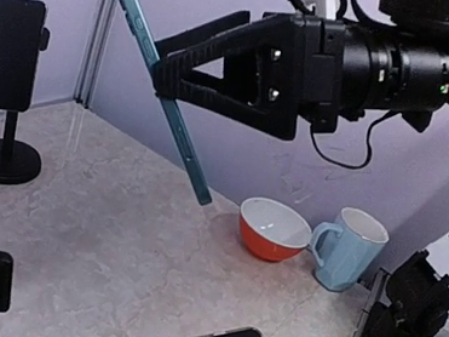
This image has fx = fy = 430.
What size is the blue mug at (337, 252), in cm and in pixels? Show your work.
Physical size ≈ 12.4 cm
Edges: (317, 278), (368, 214)
Size in the image = √((368 - 317)² + (278 - 214)²) = 82 px
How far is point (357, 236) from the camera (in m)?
0.552
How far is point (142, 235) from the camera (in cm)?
58.8
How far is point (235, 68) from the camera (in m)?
0.230
